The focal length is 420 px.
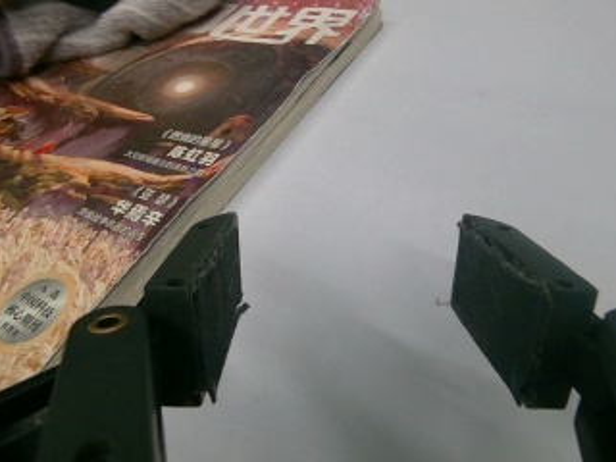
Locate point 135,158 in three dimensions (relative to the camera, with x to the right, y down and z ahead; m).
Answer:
(-0.072, -0.030, 0.176)

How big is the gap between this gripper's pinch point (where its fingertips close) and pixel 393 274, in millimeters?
30

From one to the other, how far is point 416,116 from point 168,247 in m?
0.12

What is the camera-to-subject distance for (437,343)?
11.9 cm

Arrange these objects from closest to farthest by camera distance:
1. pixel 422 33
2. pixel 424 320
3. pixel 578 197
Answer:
pixel 424 320 → pixel 578 197 → pixel 422 33

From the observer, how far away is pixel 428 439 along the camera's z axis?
104mm

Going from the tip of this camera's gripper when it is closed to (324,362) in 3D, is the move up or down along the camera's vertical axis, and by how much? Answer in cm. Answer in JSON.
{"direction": "down", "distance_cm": 3.1}

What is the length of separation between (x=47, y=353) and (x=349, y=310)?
89 mm

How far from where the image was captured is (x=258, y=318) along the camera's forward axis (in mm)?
131

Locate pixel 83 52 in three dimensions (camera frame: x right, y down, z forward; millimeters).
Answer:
(-131, -104, 244)

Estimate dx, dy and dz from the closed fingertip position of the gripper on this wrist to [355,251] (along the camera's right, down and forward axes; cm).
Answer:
(0.6, 0.0, 3.1)

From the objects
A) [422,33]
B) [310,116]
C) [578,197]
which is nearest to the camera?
[578,197]

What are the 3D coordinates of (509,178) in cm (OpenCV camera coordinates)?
(7.6, -2.0, 15.7)

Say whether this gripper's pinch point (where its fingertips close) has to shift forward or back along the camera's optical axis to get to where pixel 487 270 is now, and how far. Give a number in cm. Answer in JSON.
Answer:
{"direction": "back", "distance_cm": 2.6}

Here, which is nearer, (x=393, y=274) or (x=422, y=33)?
(x=393, y=274)

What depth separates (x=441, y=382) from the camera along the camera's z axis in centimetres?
11.2

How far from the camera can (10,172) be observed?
18.3cm

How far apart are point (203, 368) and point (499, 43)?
8.82 inches

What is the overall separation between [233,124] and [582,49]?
178 millimetres

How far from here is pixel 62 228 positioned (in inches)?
6.10

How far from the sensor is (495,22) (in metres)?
0.23

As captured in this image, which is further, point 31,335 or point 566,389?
point 31,335

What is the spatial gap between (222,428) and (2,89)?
231mm

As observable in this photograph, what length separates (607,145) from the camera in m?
0.16

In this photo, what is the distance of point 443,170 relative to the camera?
0.16 meters

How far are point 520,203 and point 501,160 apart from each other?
23mm

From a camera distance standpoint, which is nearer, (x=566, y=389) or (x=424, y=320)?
(x=566, y=389)
